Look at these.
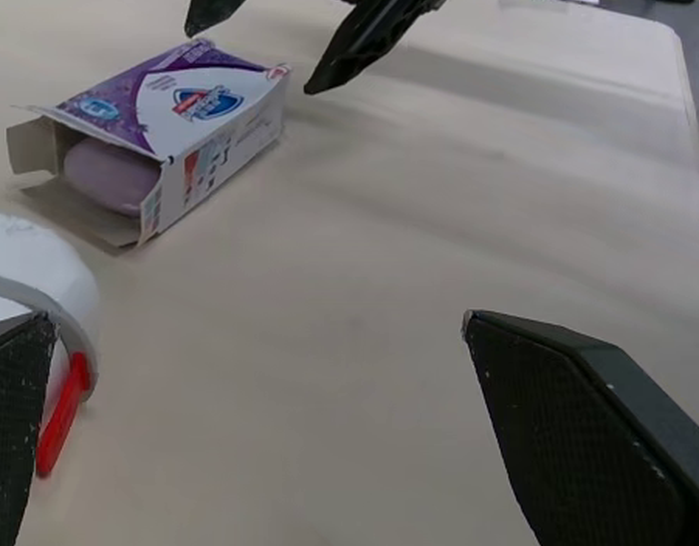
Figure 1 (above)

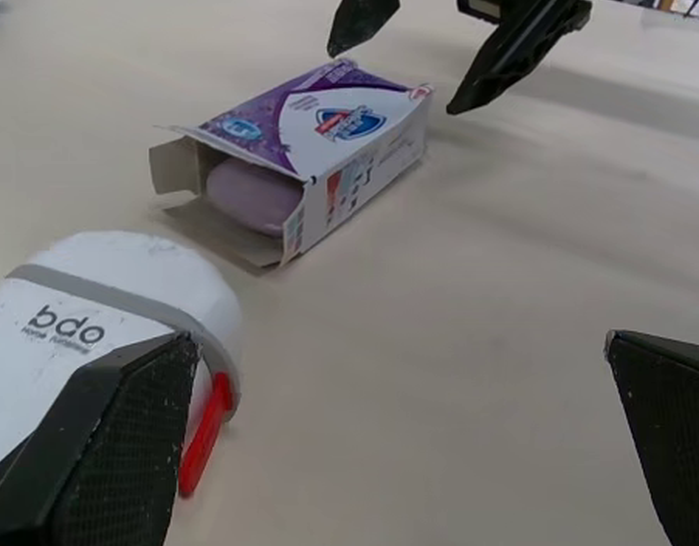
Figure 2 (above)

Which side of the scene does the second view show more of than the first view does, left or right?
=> left
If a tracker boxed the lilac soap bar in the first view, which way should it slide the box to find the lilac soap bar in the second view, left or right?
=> right
